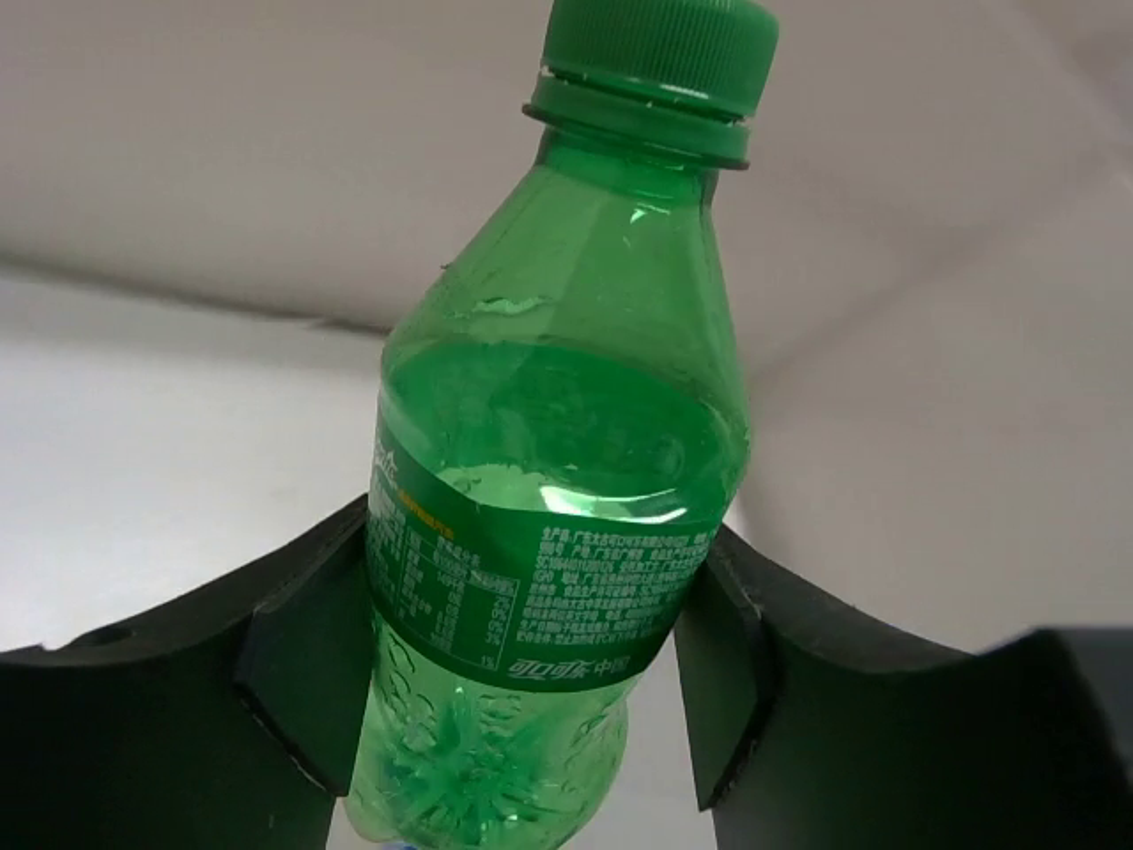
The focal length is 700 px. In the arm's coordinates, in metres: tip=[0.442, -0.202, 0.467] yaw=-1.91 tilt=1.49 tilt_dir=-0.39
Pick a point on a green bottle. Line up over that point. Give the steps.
Green bottle: at (560, 459)
Where the gripper would land: (136, 761)
Error right in the image ≈ -0.032 m (measured in the arm's xy plane; from this camera angle, the point appears right of the landing spot)
Error up in the image ≈ -0.025 m (measured in the arm's xy plane; from this camera angle, the point appears above the landing spot)
Image right, in the arm's axes = (cos(yaw), sin(yaw)) = (cos(-1.91), sin(-1.91)) = (-0.333, -0.943)
Image up, in the arm's axes = (-sin(yaw), cos(yaw)) = (0.943, -0.333)
Move = error right × image right + error up × image up = -0.032 × (-0.333, -0.943) + (-0.025) × (0.943, -0.333) = (-0.013, 0.039) m
Target = tip + move = (0.442, -0.202) + (-0.013, 0.039) = (0.429, -0.163) m
Length of the move = √((-0.013)² + 0.039²) = 0.041 m
Already lined up (within 0.02 m)? 0.041 ≥ 0.02, so no
